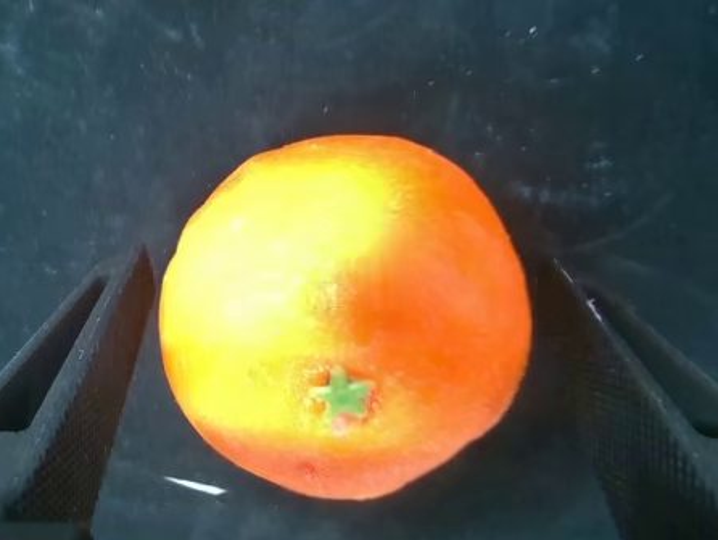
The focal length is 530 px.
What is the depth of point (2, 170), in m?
0.125
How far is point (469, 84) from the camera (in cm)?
11.3
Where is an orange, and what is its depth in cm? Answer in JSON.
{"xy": [346, 311], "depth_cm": 8.0}
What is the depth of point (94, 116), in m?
0.119
